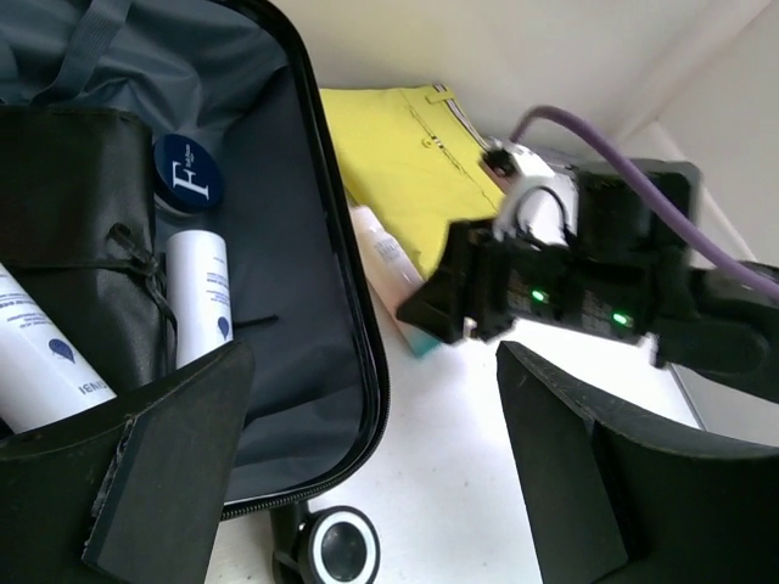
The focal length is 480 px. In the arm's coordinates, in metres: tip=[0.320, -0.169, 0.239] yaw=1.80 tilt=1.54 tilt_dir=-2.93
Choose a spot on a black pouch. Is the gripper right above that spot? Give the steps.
Black pouch: pixel (73, 207)
Going straight down, the gripper lands at: (250, 469)
Gap right in the picture ≈ -0.134 m
Gap up in the picture ≈ 0.150 m
Picture right, in the arm's axes = (cos(yaw), sin(yaw)) = (cos(1.80), sin(1.80)) = (-0.227, 0.974)
Picture up, in the arm's axes = (-sin(yaw), cos(yaw)) = (-0.974, -0.227)
Move = gap right * picture right + gap up * picture up = -0.134 * (-0.227, 0.974) + 0.150 * (-0.974, -0.227) = (-0.116, -0.165) m
New position = tip + move = (0.320, -0.169) + (-0.116, -0.165) = (0.204, -0.334) m
Length of the move = sqrt((-0.116)^2 + (-0.165)^2) = 0.202 m
Lined up (within 0.02 m)? 0.202 >= 0.02, so no
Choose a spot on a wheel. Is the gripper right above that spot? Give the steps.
Wheel: pixel (341, 548)
Going straight down, the gripper lands at: (250, 469)
Gap right in the picture ≈ 0.073 m
Gap up in the picture ≈ -0.024 m
Picture right, in the arm's axes = (cos(yaw), sin(yaw)) = (cos(1.80), sin(1.80)) = (-0.227, 0.974)
Picture up, in the arm's axes = (-sin(yaw), cos(yaw)) = (-0.974, -0.227)
Move = gap right * picture right + gap up * picture up = 0.073 * (-0.227, 0.974) + (-0.024) * (-0.974, -0.227) = (0.007, 0.077) m
New position = tip + move = (0.320, -0.169) + (0.007, 0.077) = (0.327, -0.092) m
Length of the move = sqrt(0.007^2 + 0.077^2) = 0.077 m
Lined up (within 0.02 m)? 0.077 >= 0.02, so no
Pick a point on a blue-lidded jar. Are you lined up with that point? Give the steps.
Blue-lidded jar: pixel (189, 177)
Going straight down, the gripper lands at: (250, 469)
Gap right in the picture ≈ -0.080 m
Gap up in the picture ≈ 0.230 m
Picture right, in the arm's axes = (cos(yaw), sin(yaw)) = (cos(1.80), sin(1.80)) = (-0.227, 0.974)
Picture up, in the arm's axes = (-sin(yaw), cos(yaw)) = (-0.974, -0.227)
Move = gap right * picture right + gap up * picture up = -0.080 * (-0.227, 0.974) + 0.230 * (-0.974, -0.227) = (-0.206, -0.130) m
New position = tip + move = (0.320, -0.169) + (-0.206, -0.130) = (0.114, -0.299) m
Length of the move = sqrt((-0.206)^2 + (-0.130)^2) = 0.244 m
Lined up (within 0.02 m)? 0.244 >= 0.02, so no
